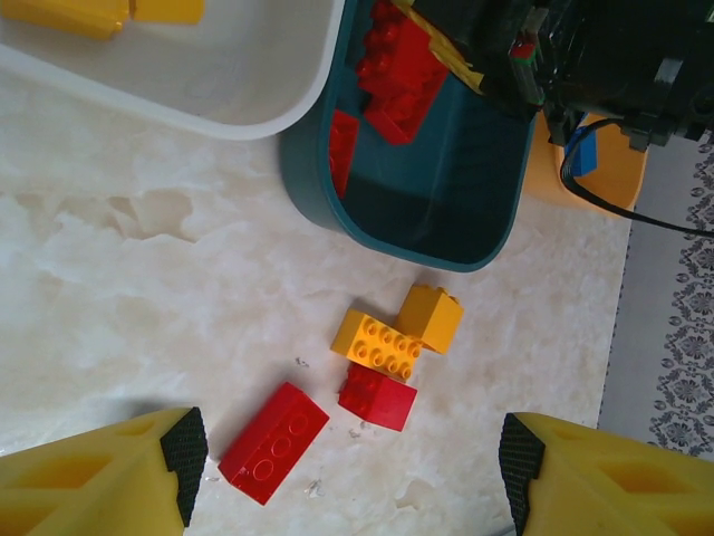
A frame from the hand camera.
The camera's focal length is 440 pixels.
**Measure the width of the orange brick seen at (377, 345) from the image. (Unit: m)**
0.031 m

**The long red brick seen at (273, 443), length end to end in m?**
0.063 m

**How far is the orange brick seen at (377, 345) located from the long red brick seen at (273, 443) in m?**
0.092 m

